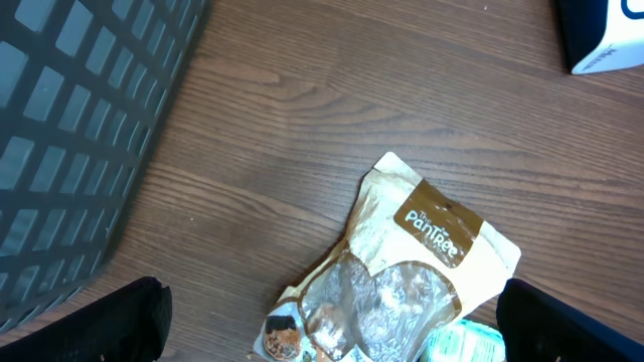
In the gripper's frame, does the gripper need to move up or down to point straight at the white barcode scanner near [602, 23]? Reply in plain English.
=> In the tool frame, the vertical direction toward the white barcode scanner near [602, 23] is up.
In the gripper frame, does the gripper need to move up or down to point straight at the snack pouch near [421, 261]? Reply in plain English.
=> For pointing at the snack pouch near [421, 261], the required vertical shift in the gripper's frame is down.
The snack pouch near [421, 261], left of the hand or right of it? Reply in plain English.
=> Measured against the claw, the snack pouch near [421, 261] lies right.
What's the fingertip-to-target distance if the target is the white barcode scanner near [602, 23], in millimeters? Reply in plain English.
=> Measured at the fingertips, my distance to the white barcode scanner near [602, 23] is 369 mm.
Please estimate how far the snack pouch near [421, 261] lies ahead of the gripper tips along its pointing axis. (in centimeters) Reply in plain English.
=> The approach depth from the fingertips to the snack pouch near [421, 261] is about 15.5 cm.
